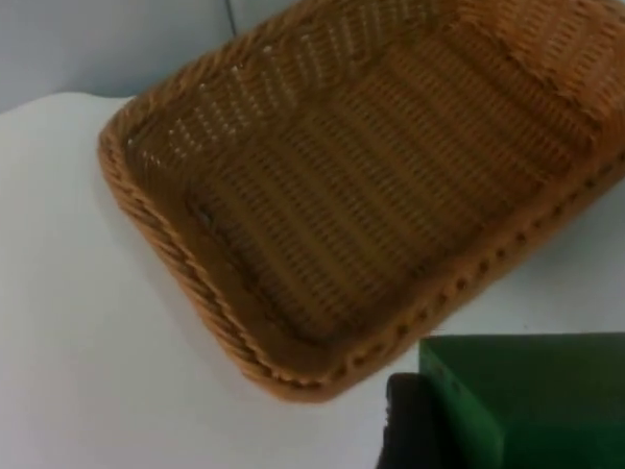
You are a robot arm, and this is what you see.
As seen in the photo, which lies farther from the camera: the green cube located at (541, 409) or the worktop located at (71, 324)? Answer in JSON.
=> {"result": "worktop"}
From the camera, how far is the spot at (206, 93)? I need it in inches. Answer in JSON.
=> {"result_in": 14.4}
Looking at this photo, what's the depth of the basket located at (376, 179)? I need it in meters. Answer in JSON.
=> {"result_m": 0.383}
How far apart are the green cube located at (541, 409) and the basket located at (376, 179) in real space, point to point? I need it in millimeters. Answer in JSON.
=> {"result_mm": 306}
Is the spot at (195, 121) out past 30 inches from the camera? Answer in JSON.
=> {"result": false}
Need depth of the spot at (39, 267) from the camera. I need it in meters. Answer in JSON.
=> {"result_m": 0.381}
